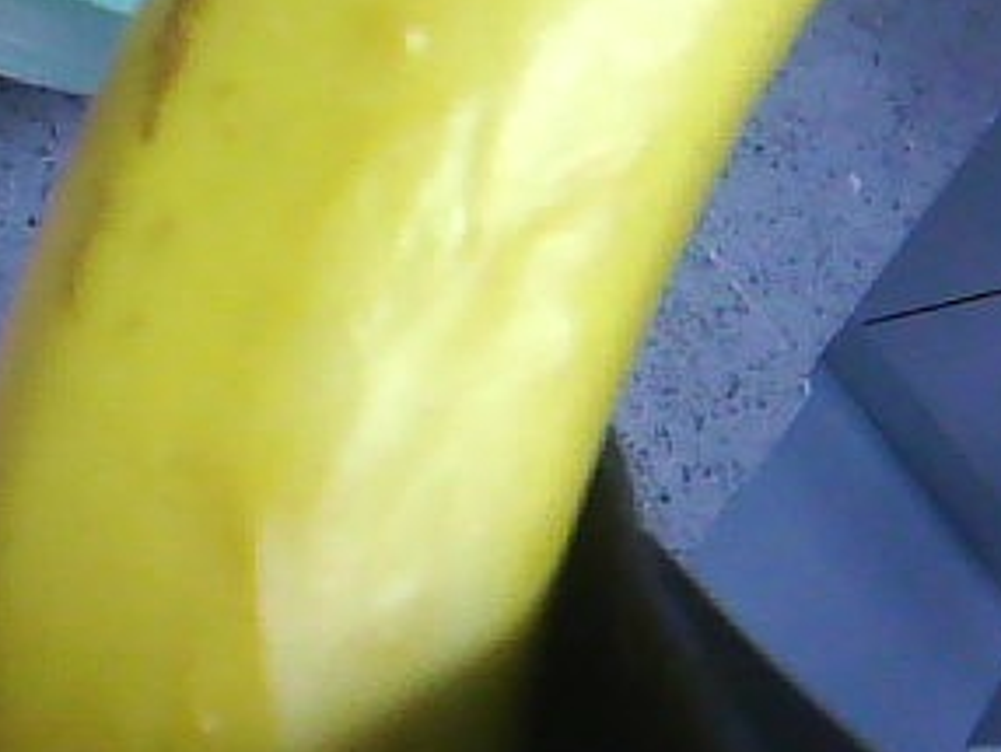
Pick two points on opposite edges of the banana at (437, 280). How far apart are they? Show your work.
Physical span ~ 3.7 cm
Edge pixels: (82, 140), (629, 356)
Apparent span = sqrt((629 - 82)**2 + (356 - 140)**2) = 588 px
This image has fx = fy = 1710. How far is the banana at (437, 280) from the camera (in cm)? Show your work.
Distance = focal length * physical span / apparent span = 1710 * 3.7 / 588 = 10.8 cm
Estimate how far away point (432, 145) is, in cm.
9.8
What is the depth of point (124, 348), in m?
0.10
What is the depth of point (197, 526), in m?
0.10
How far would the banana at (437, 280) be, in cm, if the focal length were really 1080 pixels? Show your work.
Distance = focal length * physical span / apparent span = 1080 * 3.7 / 588 = 6.8 cm
